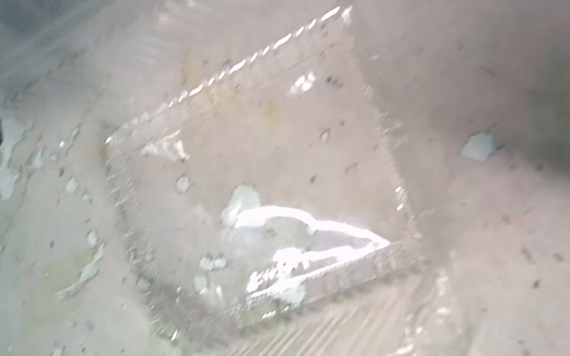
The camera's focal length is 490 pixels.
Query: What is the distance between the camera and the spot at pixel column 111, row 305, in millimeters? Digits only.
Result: 252
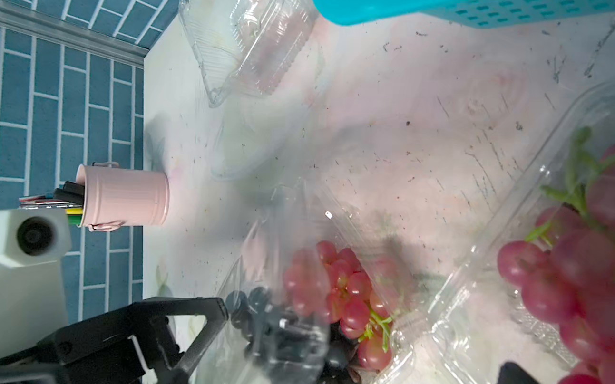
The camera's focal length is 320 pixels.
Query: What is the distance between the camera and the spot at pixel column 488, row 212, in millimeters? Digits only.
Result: 187
